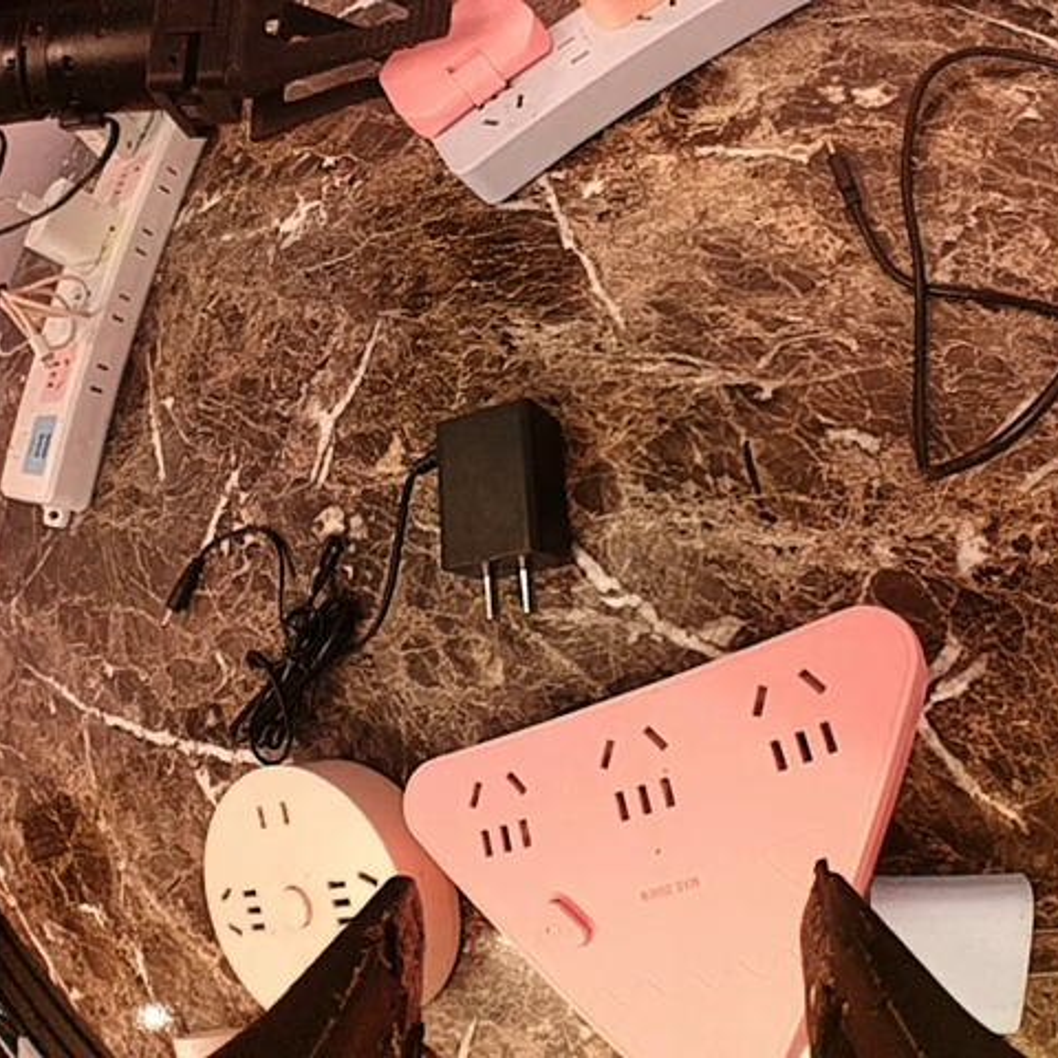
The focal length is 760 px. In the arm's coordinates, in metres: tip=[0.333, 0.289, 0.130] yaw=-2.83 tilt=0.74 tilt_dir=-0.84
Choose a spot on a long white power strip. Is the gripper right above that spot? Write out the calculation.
Long white power strip: at (598, 76)
Going straight down, the gripper lands at: (733, 820)
Gap right in the image ≈ -0.038 m
Gap up in the image ≈ 0.242 m
Image right, in the arm's axes = (cos(yaw), sin(yaw)) = (cos(-2.83), sin(-2.83)) = (-0.952, -0.307)
Image up, in the arm's axes = (-sin(yaw), cos(yaw)) = (0.307, -0.952)
Move = gap right × image right + gap up × image up = -0.038 × (-0.952, -0.307) + 0.242 × (0.307, -0.952) = (0.110, -0.219) m
Target = tip + move = (0.333, 0.289) + (0.110, -0.219) = (0.443, 0.070) m
Distance to move = √(0.110² + (-0.219)²) = 0.245 m
Lined up (within 0.02 m)? 0.245 ≥ 0.02, so no
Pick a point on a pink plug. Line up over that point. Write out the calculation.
Pink plug: at (450, 76)
Going straight down, the gripper lands at: (733, 820)
Gap right in the image ≈ -0.091 m
Gap up in the image ≈ 0.250 m
Image right, in the arm's axes = (cos(yaw), sin(yaw)) = (cos(-2.83), sin(-2.83)) = (-0.952, -0.307)
Image up, in the arm's axes = (-sin(yaw), cos(yaw)) = (0.307, -0.952)
Move = gap right × image right + gap up × image up = -0.091 × (-0.952, -0.307) + 0.250 × (0.307, -0.952) = (0.163, -0.210) m
Target = tip + move = (0.333, 0.289) + (0.163, -0.210) = (0.496, 0.079) m
Distance to move = √(0.163² + (-0.210)²) = 0.266 m
Lined up already (within 0.02 m)? 0.266 ≥ 0.02, so no
